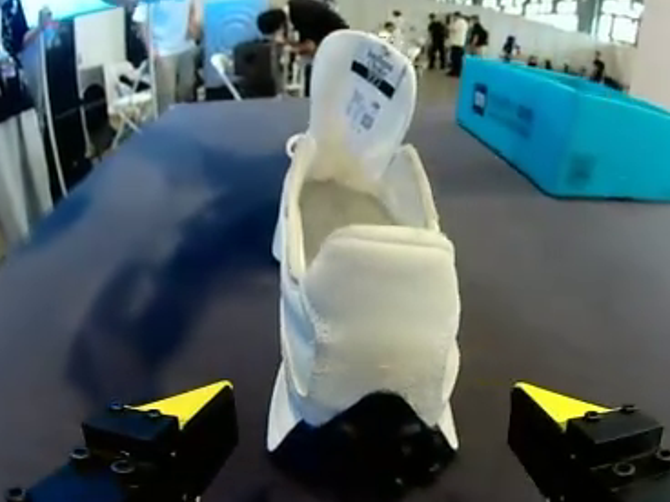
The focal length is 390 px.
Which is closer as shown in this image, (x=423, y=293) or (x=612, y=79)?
(x=423, y=293)

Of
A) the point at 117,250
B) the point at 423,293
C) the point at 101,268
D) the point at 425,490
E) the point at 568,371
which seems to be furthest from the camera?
the point at 117,250

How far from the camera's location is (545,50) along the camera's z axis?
5.453 meters

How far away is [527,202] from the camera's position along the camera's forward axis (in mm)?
409

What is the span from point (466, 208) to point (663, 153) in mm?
353

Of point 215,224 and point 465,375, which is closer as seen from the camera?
point 465,375

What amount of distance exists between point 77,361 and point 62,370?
0.013 metres

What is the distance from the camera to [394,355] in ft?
0.391

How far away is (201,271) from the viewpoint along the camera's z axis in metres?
0.293

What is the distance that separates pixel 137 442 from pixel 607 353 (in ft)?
0.902

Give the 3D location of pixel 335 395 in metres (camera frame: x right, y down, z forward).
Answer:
(0.000, 0.051, 0.129)

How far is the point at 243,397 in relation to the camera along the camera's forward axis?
0.197 meters

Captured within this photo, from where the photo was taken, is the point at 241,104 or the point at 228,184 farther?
the point at 241,104

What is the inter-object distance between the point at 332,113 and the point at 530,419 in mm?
204

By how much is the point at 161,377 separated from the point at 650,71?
6107 mm

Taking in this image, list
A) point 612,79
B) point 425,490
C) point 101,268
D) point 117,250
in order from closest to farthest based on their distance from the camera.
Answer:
point 425,490, point 101,268, point 117,250, point 612,79

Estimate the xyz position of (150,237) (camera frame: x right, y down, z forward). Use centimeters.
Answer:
(-17.7, -1.3, 33.6)

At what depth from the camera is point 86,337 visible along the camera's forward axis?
22.6cm

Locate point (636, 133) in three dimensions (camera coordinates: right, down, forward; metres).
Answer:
(0.398, -0.160, 0.378)

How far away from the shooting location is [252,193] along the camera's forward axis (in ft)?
1.354

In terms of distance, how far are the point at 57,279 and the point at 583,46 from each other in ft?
23.413

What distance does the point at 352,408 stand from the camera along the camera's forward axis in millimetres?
129

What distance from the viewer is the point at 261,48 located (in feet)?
7.605
